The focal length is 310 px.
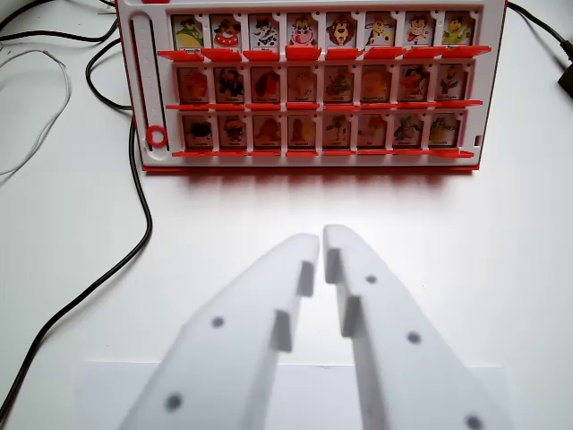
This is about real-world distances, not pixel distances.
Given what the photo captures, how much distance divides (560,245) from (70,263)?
40.0 centimetres

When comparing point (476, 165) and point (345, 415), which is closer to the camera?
point (345, 415)

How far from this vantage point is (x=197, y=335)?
0.196 ft

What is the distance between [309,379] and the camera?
210mm

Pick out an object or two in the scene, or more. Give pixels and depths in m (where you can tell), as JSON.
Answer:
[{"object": "red ring marker", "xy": [157, 137]}, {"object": "white table", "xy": [483, 233], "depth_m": 0.260}]

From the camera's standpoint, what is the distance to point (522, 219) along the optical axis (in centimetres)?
26.6

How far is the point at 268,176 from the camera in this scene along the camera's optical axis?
0.29 metres

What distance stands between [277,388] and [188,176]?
0.628 ft

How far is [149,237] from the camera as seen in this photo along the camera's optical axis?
10.29 inches

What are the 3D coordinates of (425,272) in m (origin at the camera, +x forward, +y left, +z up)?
(0.245, -0.107, -0.053)

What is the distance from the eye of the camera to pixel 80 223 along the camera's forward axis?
0.27m

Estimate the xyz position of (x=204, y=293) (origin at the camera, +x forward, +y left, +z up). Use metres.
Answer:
(0.240, 0.066, -0.068)

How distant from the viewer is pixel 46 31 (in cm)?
38.6

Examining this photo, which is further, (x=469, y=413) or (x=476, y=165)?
(x=476, y=165)

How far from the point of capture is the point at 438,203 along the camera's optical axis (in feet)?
0.90

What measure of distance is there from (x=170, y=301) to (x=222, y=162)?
0.415ft

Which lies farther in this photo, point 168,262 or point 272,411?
point 168,262

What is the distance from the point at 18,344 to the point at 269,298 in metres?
0.26
